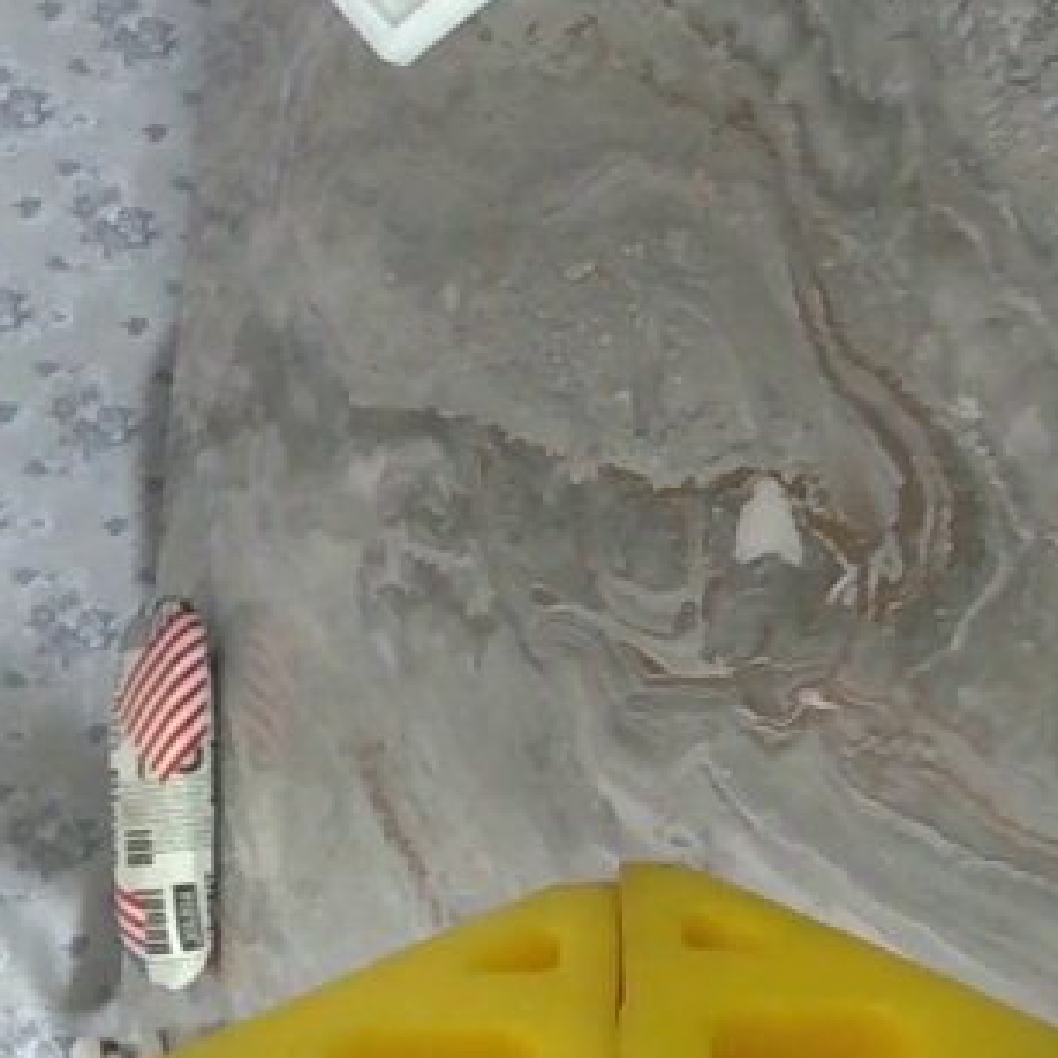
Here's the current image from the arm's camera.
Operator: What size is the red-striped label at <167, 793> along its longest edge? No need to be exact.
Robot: Roughly 16 centimetres.
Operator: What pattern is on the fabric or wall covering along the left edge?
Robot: A floral pattern
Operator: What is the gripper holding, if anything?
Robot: Nothing
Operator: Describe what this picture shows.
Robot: A yellow gripper is above a grey and brown marbled surface, with a red-and-white striped package lying at the left beside a grey floral covering and the corner of a white object at the top.
